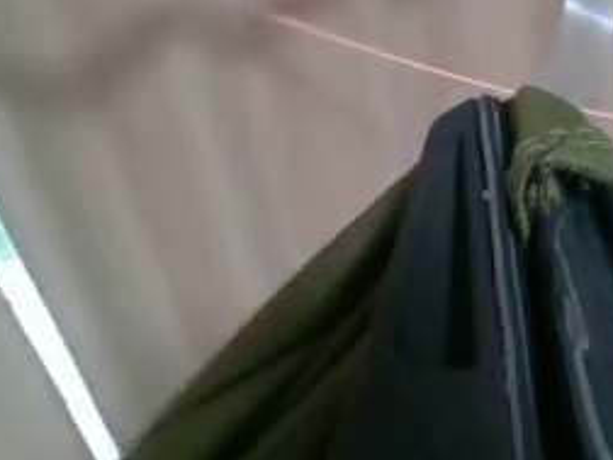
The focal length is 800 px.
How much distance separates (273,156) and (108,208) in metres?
0.162

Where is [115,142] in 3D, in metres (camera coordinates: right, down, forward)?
(-0.167, -0.081, 0.740)

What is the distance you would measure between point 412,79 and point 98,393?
0.458 metres

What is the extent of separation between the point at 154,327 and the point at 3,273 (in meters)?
0.186

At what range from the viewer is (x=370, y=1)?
77.0 centimetres

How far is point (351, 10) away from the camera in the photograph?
762 mm

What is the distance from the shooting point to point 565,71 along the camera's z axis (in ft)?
3.209

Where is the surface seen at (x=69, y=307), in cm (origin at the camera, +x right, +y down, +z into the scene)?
(-21.3, 6.8, 78.2)

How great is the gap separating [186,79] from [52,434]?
0.387 m

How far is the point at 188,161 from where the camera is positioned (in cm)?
76.2

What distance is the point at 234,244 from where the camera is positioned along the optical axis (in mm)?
839

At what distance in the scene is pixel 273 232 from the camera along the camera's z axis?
0.870m

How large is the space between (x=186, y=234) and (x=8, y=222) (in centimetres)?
16.9

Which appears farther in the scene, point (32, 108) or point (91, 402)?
point (91, 402)

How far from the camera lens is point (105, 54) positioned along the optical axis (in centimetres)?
68.7

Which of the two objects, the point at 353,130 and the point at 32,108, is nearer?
the point at 32,108

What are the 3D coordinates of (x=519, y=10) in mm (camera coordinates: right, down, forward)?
(247, -258, 885)

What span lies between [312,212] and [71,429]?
322 millimetres

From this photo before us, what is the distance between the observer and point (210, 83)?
73.0 centimetres

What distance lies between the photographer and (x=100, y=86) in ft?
2.313
